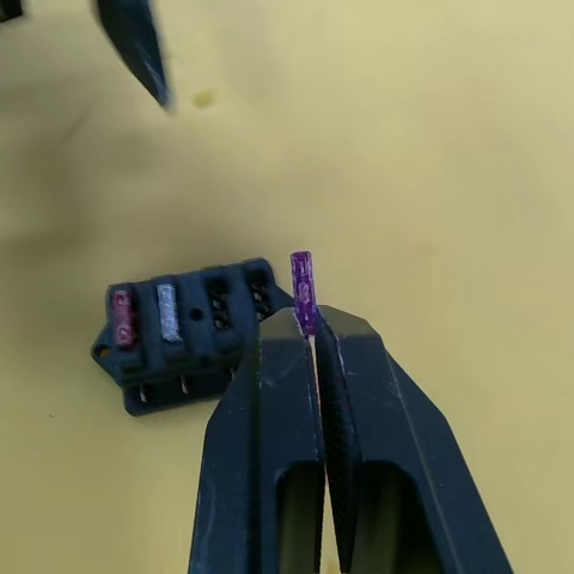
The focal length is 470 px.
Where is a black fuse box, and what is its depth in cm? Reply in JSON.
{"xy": [176, 335], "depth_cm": 15.5}
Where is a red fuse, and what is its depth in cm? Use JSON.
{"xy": [123, 311], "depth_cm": 15.6}
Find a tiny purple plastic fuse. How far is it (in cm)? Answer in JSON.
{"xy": [301, 260], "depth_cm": 12.7}
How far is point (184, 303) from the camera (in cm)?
16.1
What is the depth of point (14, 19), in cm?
17.5
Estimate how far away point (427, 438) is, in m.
0.06
